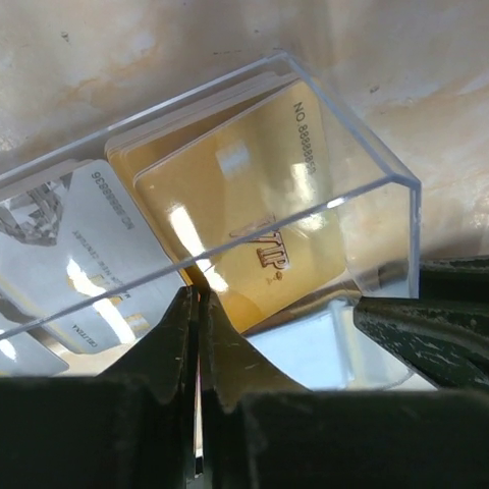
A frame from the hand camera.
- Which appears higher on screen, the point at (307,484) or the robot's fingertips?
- The robot's fingertips.
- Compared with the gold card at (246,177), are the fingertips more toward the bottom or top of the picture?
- Bottom.
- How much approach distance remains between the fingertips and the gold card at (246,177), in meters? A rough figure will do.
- Around 0.02 m.
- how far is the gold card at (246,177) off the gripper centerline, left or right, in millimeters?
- 14 mm right.
